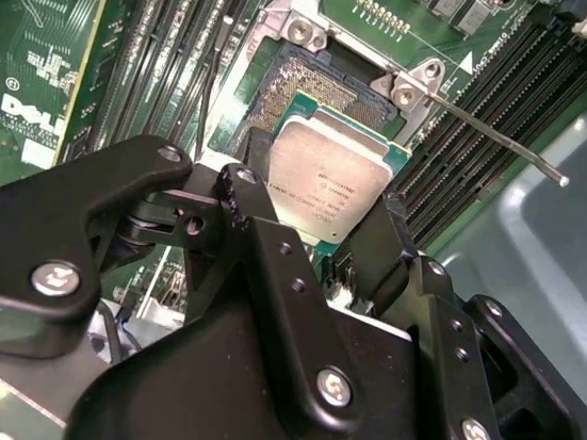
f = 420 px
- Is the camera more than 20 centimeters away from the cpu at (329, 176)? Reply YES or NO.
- NO.
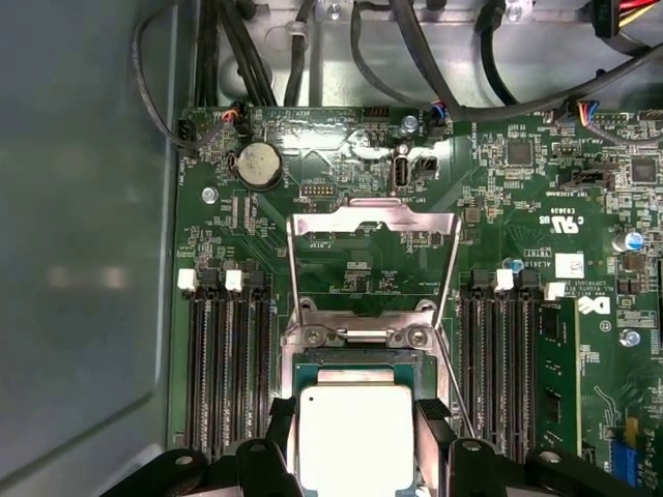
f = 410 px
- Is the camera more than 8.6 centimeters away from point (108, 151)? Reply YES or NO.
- YES.
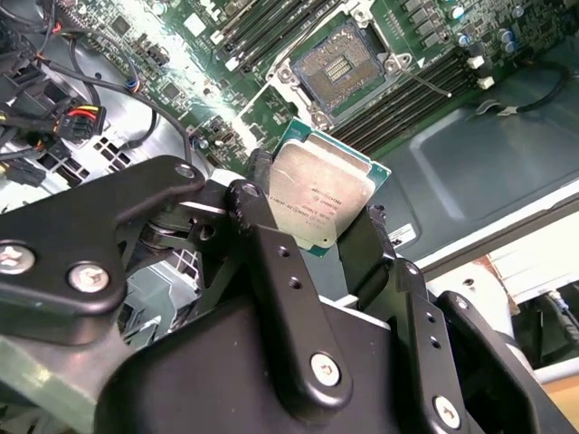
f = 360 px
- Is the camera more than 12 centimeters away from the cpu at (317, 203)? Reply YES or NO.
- YES.
